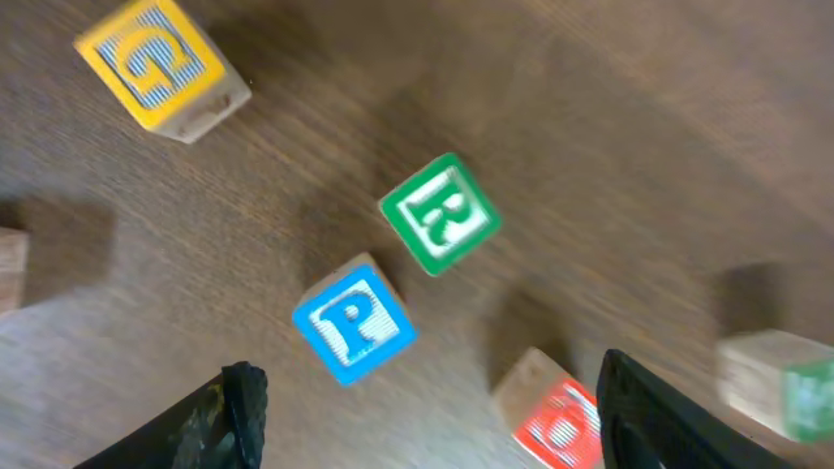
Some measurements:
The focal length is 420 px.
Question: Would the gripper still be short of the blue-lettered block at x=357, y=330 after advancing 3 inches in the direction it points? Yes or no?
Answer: No.

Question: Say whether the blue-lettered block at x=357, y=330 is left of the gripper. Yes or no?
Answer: Yes.

